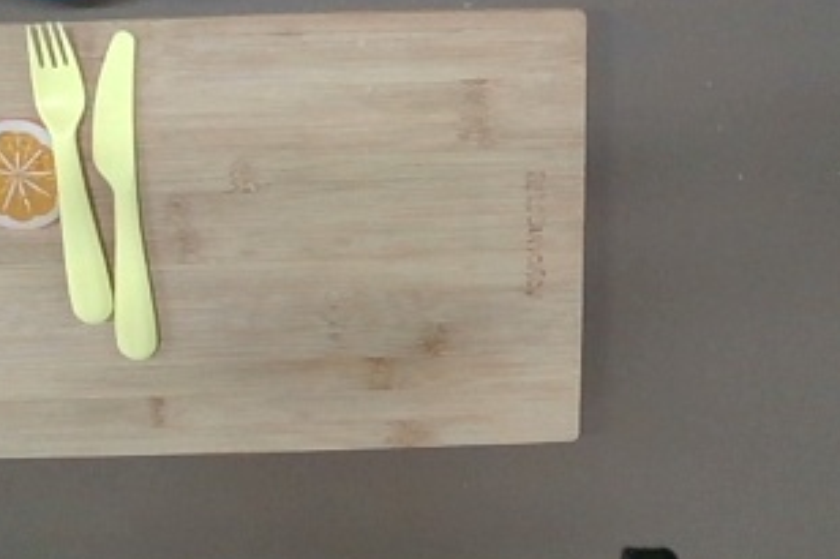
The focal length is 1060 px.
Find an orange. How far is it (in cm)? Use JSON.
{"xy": [15, 186], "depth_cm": 54.5}
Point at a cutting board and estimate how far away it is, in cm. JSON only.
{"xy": [364, 181], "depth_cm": 55.3}
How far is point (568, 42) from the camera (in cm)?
54.1
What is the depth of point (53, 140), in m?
0.538
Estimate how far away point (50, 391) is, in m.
0.573
